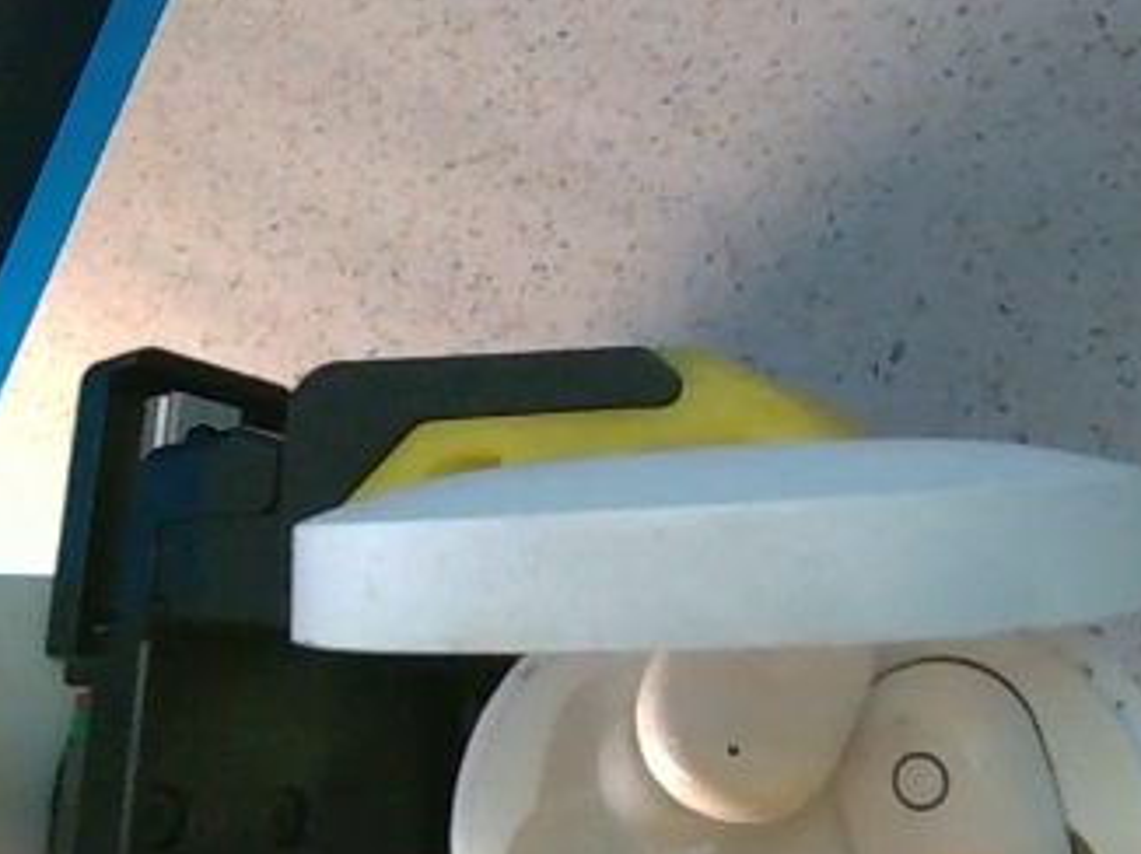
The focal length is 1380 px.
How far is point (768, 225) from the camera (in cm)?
35.0
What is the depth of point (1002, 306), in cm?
30.5
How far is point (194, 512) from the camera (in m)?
0.150
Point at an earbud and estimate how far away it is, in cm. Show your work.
Location: (743, 729)
Endpoints: (638, 736), (848, 736)
Apparent size = 848 - 638 = 210 px
Real size ≈ 1.6 cm
Distance = focal length × real size / apparent size = 1380 × 1.6 / 210 = 10.5 cm
